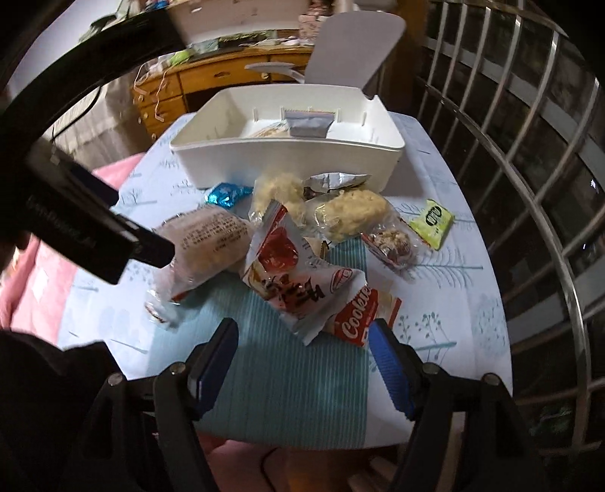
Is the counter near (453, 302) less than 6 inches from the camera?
no
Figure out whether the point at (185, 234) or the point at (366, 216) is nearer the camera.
the point at (185, 234)
